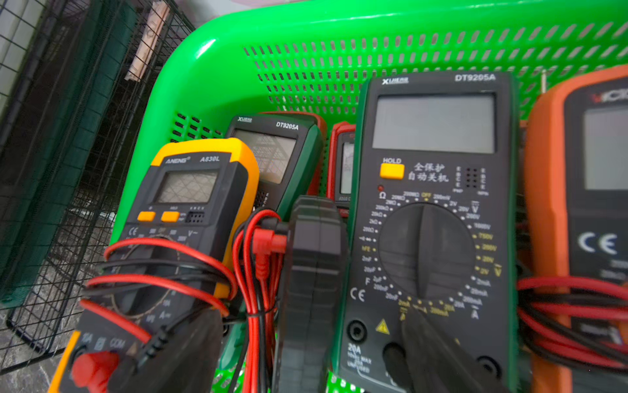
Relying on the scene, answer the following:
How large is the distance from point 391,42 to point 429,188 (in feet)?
0.319

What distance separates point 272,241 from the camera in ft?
0.343

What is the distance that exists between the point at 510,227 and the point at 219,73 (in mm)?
222

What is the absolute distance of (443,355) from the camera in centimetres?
6.8

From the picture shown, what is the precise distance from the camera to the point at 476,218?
108mm

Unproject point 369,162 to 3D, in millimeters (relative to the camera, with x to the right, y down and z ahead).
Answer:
(34, -19, 130)

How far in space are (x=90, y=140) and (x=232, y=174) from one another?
0.171m

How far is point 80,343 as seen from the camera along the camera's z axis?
0.326 feet

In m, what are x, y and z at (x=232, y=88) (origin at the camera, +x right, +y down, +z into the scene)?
(-0.072, -0.093, 0.202)

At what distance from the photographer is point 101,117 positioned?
0.656 feet

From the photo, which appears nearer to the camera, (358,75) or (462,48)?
(462,48)

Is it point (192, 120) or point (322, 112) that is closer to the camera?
point (192, 120)

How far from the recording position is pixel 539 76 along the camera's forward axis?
0.141 metres

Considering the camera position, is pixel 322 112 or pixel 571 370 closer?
pixel 571 370

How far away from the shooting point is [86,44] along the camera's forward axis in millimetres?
185

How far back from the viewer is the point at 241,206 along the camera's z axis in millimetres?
130

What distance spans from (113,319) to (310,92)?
7.55 inches
